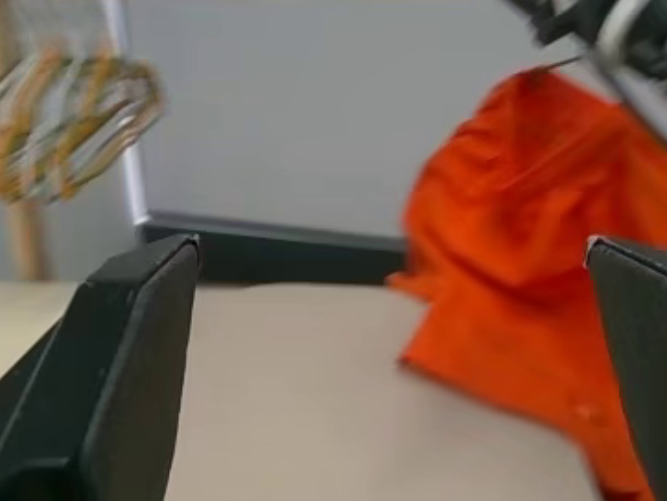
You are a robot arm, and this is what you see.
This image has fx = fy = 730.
In this image, the depth of the point at (562,407) is roughly 54.1 centimetres.
The point at (623,393) has a depth from the camera of 10.1 centimetres.
In this image, the depth of the point at (483,210) is roughly 69.5 centimetres.
Measured from the camera, the point at (524,293) is 65.7 centimetres away.
From the viewpoint of this photo, the point at (441,398) is 56.3 centimetres away.
The camera depth at the point at (70,102) is 66.3 centimetres.
In this image, the depth of the point at (52,444) is roughly 6.2 centimetres.
